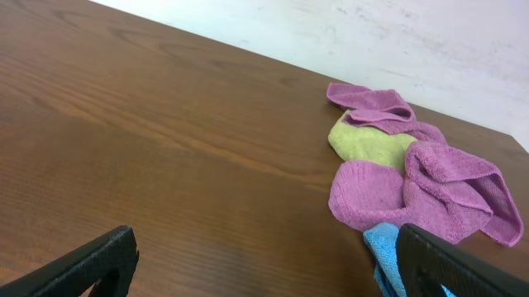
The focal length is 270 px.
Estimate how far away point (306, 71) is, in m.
0.590
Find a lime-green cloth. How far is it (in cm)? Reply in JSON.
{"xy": [364, 143], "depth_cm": 37.9}
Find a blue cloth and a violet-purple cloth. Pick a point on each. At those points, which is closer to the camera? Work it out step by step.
Blue cloth: pixel (378, 236), depth ≈ 24.2 cm
Violet-purple cloth: pixel (449, 197), depth ≈ 31.1 cm
Compare the depths: 24.2 < 31.1
Answer: blue cloth
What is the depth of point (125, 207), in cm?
25.0
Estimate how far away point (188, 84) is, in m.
0.431
